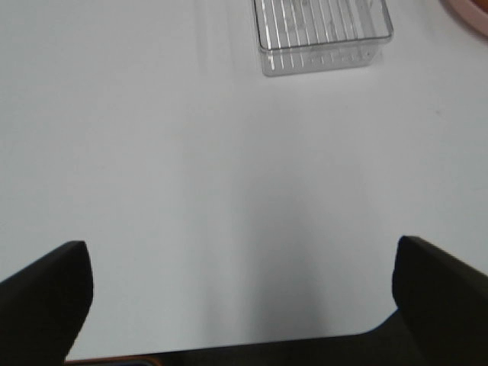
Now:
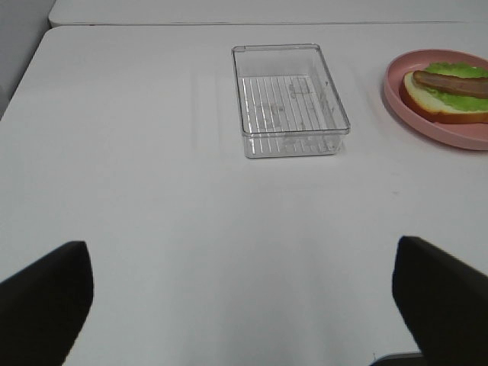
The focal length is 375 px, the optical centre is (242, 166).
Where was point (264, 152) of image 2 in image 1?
[285, 68]
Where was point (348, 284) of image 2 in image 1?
[380, 225]
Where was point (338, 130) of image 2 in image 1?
[377, 39]
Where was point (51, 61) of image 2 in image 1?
out of view
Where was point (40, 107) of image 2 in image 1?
[16, 20]
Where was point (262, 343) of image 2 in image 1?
[289, 290]
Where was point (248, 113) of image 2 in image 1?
[264, 11]
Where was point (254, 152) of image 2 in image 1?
[273, 69]
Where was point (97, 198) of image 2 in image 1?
[100, 136]
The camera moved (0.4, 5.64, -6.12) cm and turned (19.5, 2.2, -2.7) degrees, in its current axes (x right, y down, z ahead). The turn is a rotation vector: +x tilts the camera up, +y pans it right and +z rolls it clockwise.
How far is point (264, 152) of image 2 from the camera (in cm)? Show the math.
In image 1: (285, 68)
Lens distortion: small
Corrected for the turn = (285, 68) rotated by (-19.5, -2.2, 2.7) degrees = (271, 200)
Parallax in y = 200 - 152 = 48 px
Pixels from centre = 200 - 166 = 34 px
Depth = (focal length * move down - pixels from centre * move ahead) / parallax = (375 * 5.64 - 34 * (-6.12)) / 48 = (2115 - (-208.08)) / 48 = 2323.08 / 48 = 48.4 cm
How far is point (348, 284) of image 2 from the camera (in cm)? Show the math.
In image 1: (380, 225)
Lens distortion: small
Corrected for the turn = (380, 225) rotated by (-19.5, -2.2, 2.7) degrees = (373, 374)
Parallax in y = 374 - 284 = 90 px
Pixels from centre = 374 - 166 = 208 px
Depth = (focal length * move down - pixels from centre * move ahead) / parallax = (375 * 5.64 - 208 * (-6.12)) / 90 = (2115 - (-1272.96)) / 90 = 3387.96 / 90 = 37.6 cm
